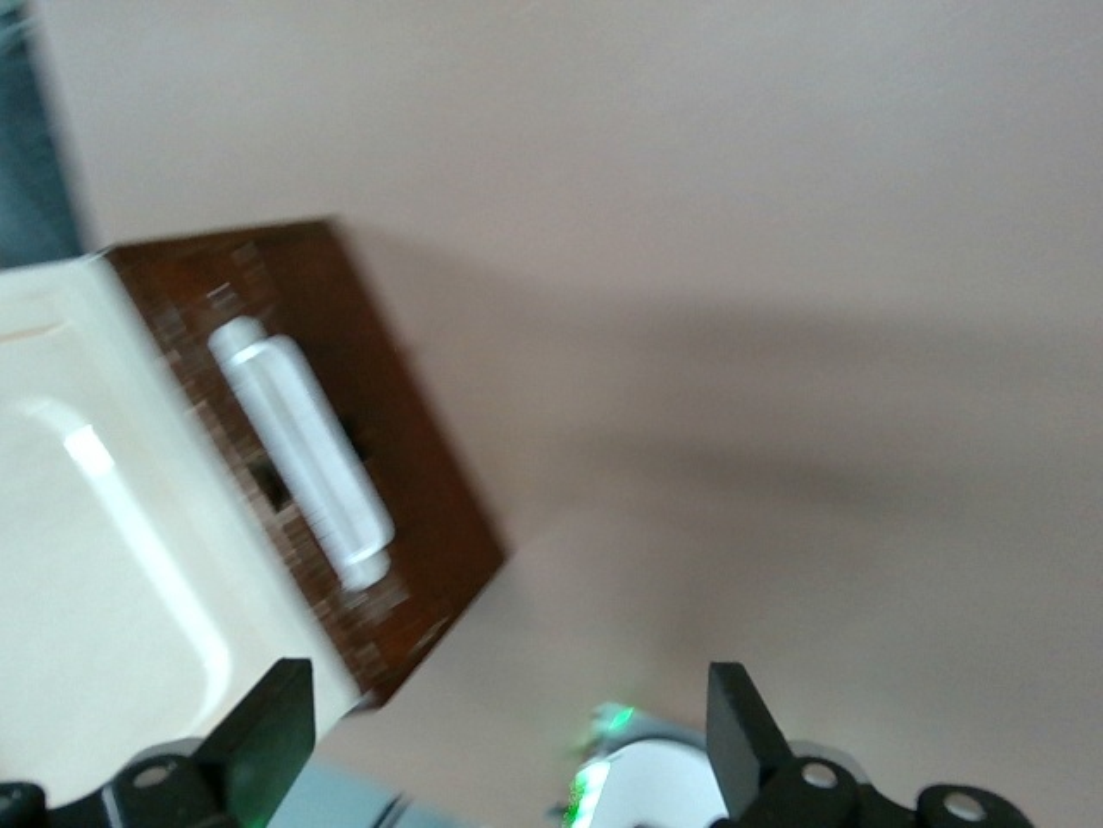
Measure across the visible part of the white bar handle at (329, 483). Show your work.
Actual size ≈ 21.3 cm
Edge pixels: (238, 319), (382, 579)
Size in pixels = √((382 - 238)² + (579 - 319)²) = 297 px
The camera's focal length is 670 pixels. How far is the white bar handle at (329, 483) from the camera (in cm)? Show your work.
Depth = focal length · actual size / size in pixels = 670 · 21.3 / 297 = 48.1 cm
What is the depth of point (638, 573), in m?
0.608
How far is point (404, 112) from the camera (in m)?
0.512
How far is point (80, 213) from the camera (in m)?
0.703
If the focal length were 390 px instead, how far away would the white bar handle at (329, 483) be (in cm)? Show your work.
Depth = focal length · actual size / size in pixels = 390 · 21.3 / 297 = 28.0 cm
